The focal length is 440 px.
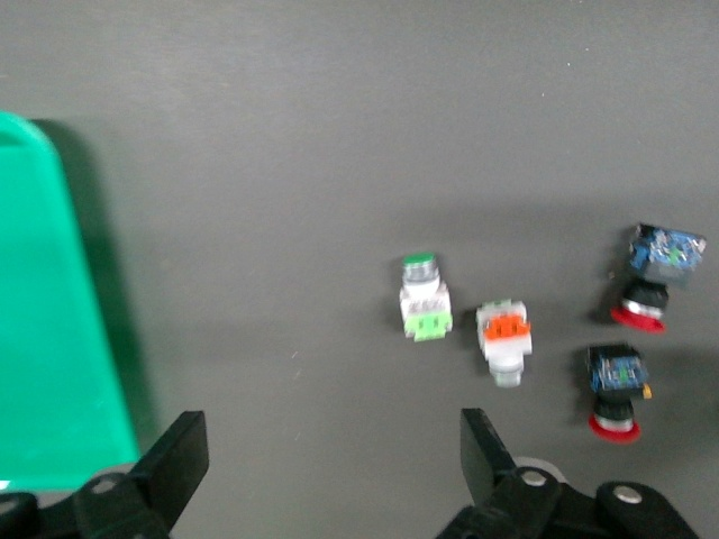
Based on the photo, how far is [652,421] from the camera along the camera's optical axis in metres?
0.39

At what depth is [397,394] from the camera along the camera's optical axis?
0.39m

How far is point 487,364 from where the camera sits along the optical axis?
37.6cm

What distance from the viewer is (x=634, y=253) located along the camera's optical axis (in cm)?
32.5

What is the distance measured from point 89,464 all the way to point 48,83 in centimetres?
33.5

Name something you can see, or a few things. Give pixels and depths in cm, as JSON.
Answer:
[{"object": "green block", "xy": [425, 302], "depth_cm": 32.9}]

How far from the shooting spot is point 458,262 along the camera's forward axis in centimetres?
34.8

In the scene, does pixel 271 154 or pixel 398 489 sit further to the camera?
pixel 398 489

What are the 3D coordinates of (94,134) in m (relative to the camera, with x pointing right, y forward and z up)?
(-0.203, 0.327, 0.106)

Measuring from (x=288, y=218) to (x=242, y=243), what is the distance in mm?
44

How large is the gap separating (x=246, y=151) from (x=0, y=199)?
0.20 metres

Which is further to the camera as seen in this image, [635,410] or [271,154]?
[635,410]

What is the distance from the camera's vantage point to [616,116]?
308mm

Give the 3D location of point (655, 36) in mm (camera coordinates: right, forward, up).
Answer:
(197, 291, 160)

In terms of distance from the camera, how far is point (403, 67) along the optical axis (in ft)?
1.00

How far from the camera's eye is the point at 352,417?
399 millimetres

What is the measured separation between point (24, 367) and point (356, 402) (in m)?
0.31

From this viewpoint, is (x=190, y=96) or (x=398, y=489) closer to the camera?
(x=190, y=96)
